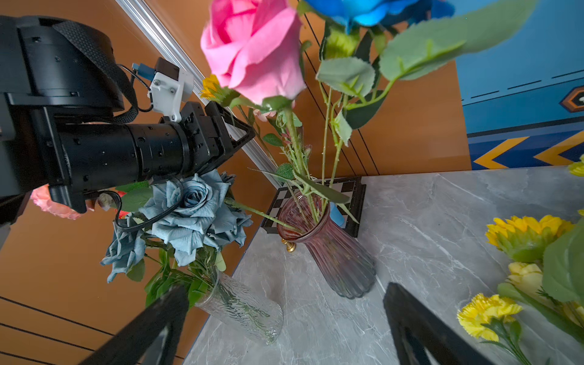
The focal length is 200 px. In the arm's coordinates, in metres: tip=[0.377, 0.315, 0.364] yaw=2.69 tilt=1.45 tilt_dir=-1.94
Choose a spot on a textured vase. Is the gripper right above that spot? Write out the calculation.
Textured vase: at (345, 262)
Going straight down, the gripper lands: below the image
Gap right in the image: about -0.041 m
Gap up in the image: about 0.165 m
Image right, in the arm's axes = (cos(yaw), sin(yaw)) = (cos(2.69), sin(2.69)) = (-0.900, 0.436)
Image up, in the arm's axes = (-sin(yaw), cos(yaw)) = (-0.436, -0.900)
Move = gap right * image right + gap up * image up = -0.041 * (-0.900, 0.436) + 0.165 * (-0.436, -0.900) = (-0.035, -0.166) m
New position = tip + move = (0.377, 0.315) + (-0.035, -0.166) = (0.342, 0.149) m
Length of the move = sqrt((-0.035)^2 + (-0.166)^2) = 0.170 m
Lined up (within 0.02 m)? 0.170 >= 0.02, so no
